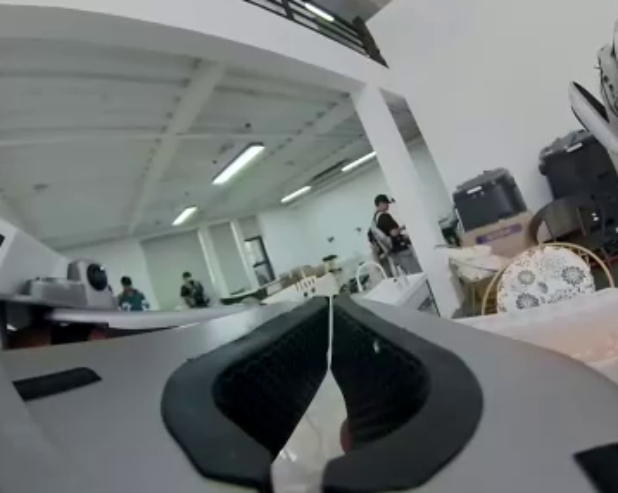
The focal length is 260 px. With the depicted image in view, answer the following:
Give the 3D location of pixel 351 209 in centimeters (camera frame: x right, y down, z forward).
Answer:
(82.6, -70.5, 503.1)

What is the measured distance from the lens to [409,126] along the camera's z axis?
413.0cm

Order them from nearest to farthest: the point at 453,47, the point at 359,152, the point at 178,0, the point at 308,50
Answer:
the point at 178,0 → the point at 308,50 → the point at 453,47 → the point at 359,152

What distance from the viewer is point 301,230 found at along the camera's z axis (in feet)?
18.430

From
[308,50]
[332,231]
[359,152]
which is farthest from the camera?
[332,231]

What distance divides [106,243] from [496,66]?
256.97 inches

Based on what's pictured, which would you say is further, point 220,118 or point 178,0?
point 220,118

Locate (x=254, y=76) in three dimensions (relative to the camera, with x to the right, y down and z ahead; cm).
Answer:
(-49.6, -142.0, 188.6)

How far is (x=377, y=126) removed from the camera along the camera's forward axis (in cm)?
215.4

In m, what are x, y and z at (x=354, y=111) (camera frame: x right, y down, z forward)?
(0.545, -1.593, 2.773)

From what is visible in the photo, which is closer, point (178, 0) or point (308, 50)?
point (178, 0)

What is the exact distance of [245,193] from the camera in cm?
494.4

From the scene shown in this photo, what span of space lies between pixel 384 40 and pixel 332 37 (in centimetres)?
79.4

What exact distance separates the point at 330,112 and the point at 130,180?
8.879ft

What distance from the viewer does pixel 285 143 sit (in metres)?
3.462

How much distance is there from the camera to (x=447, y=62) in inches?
83.71

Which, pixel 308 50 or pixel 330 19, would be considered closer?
pixel 308 50

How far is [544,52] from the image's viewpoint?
4.767 ft

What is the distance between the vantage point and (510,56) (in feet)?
5.525

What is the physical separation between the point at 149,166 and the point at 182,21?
2.200 metres

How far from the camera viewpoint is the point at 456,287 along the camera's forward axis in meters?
2.141

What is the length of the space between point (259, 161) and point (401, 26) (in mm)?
2766

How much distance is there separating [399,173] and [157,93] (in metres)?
2.145
